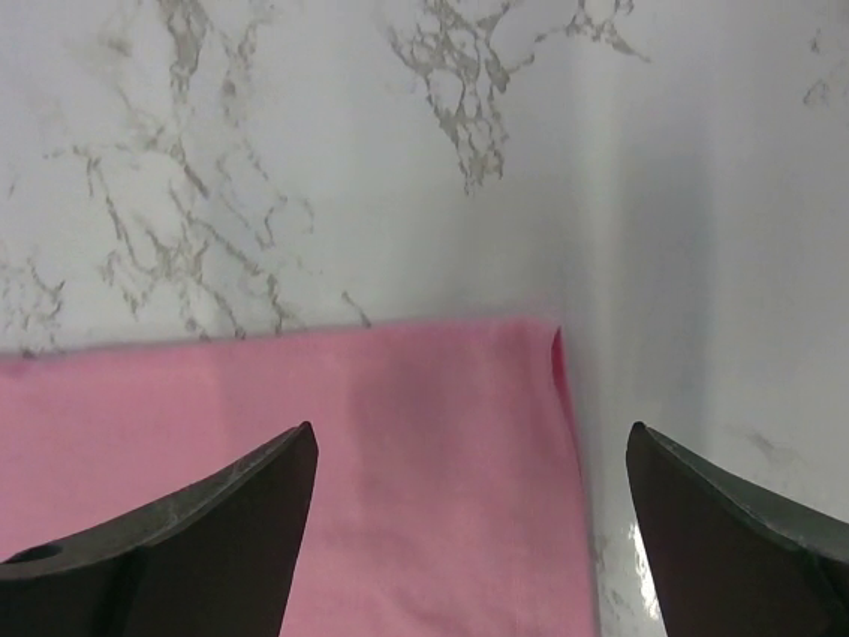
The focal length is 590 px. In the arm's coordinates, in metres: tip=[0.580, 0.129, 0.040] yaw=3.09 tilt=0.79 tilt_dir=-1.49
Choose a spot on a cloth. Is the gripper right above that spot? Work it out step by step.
Cloth: pixel (440, 598)
Going straight down, the gripper lands at: (478, 427)
Offset right in the picture ≈ -0.012 m
Offset up in the picture ≈ -0.054 m
Picture right, in the arm's axes = (cos(yaw), sin(yaw)) = (cos(3.09), sin(3.09)) = (-0.999, 0.052)
Picture up, in the arm's axes = (-sin(yaw), cos(yaw)) = (-0.052, -0.999)
Move = offset right × picture right + offset up × picture up = -0.012 × (-0.999, 0.052) + (-0.054) × (-0.052, -0.999) = (0.015, 0.053) m
Goal = tip + move = (0.580, 0.129) + (0.015, 0.053) = (0.595, 0.182) m
Length of the move = √(0.015² + 0.053²) = 0.055 m
Lined up (within 0.02 m)? 0.055 ≥ 0.02, so no
